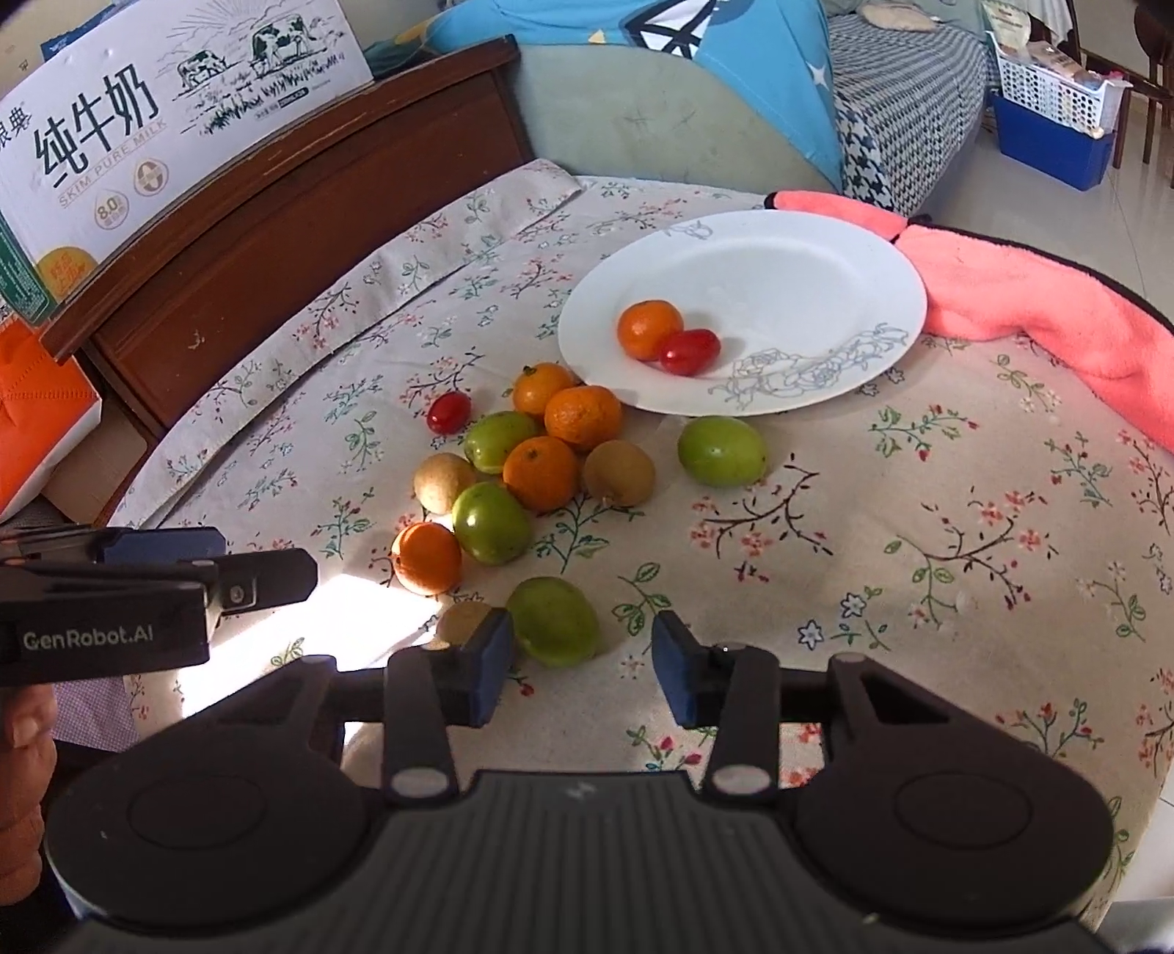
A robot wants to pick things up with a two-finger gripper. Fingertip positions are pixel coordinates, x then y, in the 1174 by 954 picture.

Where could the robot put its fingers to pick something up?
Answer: [[628, 536], [652, 451]]

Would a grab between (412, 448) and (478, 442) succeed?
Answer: No

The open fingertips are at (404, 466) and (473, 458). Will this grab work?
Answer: No

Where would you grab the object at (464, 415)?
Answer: [[422, 426], [486, 417]]

